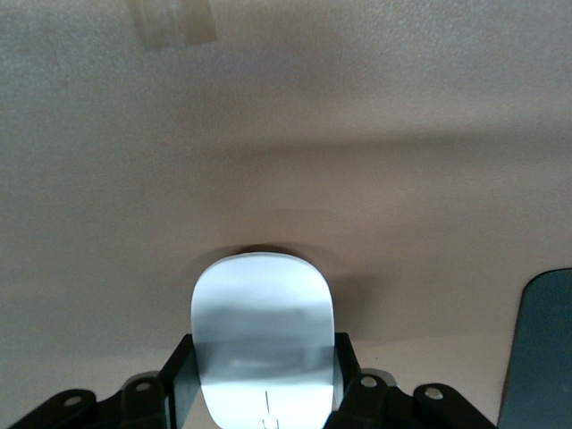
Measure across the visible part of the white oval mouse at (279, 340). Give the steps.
Actual span ≈ 5.9 cm
Opposite edges: (193, 340), (333, 340)
Span in pixels = 333 - 193 = 140 px
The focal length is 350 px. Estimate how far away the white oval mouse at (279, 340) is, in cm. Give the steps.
Depth = focal length · actual span / span in pixels = 350 · 5.9 / 140 = 14.8 cm
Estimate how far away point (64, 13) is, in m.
0.103
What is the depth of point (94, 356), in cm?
17.0
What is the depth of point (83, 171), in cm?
12.6
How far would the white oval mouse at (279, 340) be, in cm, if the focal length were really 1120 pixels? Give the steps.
Depth = focal length · actual span / span in pixels = 1120 · 5.9 / 140 = 47.2 cm
